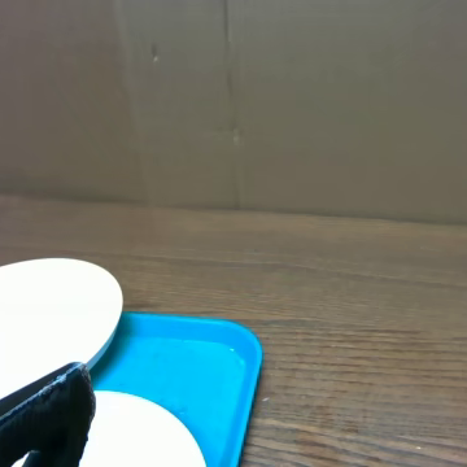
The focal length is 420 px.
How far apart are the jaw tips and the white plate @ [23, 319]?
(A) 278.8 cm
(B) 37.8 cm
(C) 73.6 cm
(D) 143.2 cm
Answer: B
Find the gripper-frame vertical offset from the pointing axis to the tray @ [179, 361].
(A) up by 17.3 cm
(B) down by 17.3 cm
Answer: B
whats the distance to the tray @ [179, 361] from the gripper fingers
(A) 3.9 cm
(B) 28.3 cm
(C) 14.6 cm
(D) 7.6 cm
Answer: B
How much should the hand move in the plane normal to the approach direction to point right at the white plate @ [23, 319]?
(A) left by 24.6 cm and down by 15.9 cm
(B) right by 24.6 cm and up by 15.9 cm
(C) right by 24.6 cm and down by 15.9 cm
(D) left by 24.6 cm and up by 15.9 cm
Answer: A
